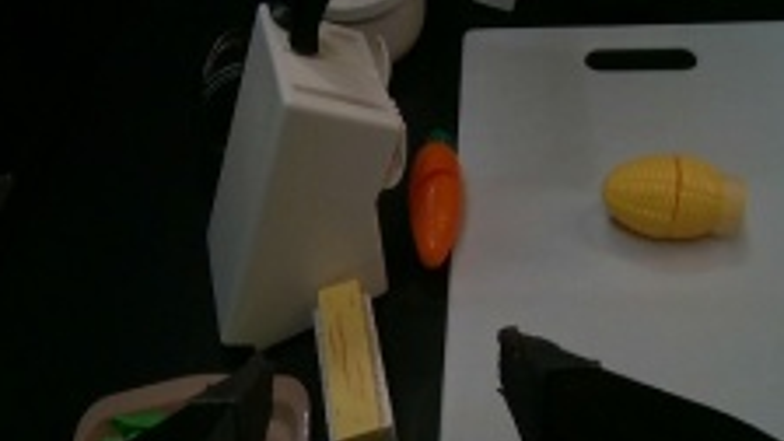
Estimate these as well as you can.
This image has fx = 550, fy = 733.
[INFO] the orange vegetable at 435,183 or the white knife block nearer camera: white knife block
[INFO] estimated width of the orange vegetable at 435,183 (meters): 0.031
